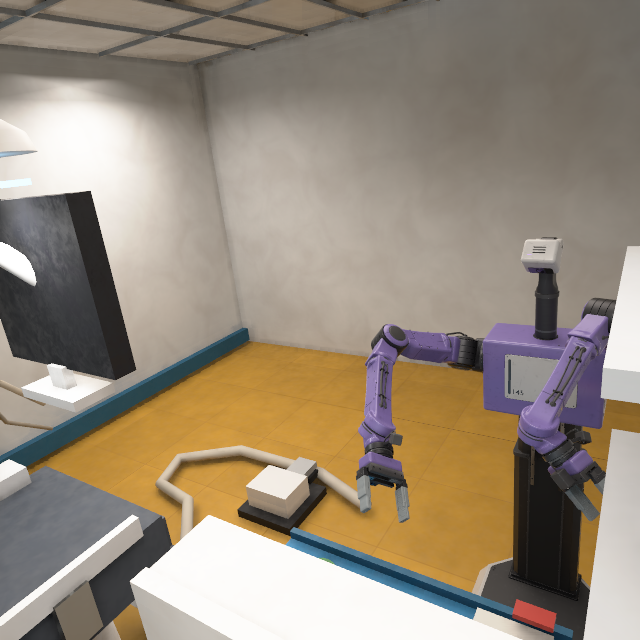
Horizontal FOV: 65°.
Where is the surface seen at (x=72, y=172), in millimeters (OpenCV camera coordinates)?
(-1895, -1130, 3816)

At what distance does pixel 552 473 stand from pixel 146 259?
4.033 m

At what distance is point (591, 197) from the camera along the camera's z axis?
3398 millimetres

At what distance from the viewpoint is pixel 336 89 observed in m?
4.103

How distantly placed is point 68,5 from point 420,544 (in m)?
3.459

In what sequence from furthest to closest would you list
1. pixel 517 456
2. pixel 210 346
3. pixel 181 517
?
pixel 210 346, pixel 181 517, pixel 517 456

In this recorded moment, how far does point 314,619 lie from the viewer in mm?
869

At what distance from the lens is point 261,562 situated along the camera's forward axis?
1.005m

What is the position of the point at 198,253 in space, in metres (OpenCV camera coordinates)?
(-1.211, -0.663, 4.967)

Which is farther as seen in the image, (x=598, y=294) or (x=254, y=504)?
(x=598, y=294)

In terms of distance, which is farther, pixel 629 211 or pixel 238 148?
pixel 238 148

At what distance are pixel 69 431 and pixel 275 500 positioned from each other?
2.010 metres

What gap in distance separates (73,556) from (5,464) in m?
0.648

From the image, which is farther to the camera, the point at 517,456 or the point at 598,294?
the point at 598,294

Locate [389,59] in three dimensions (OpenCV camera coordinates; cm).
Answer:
(53.0, -198.7, 380.0)

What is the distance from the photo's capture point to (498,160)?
3.630 meters

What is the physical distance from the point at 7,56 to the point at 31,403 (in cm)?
242.4

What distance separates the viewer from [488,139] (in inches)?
142.48

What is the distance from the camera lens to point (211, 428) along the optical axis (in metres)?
3.873

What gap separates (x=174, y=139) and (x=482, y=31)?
108.24 inches

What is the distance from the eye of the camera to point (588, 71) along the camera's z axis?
3176mm

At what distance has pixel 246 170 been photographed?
4.863m

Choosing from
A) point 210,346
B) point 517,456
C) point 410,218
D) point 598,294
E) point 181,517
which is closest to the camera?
point 517,456
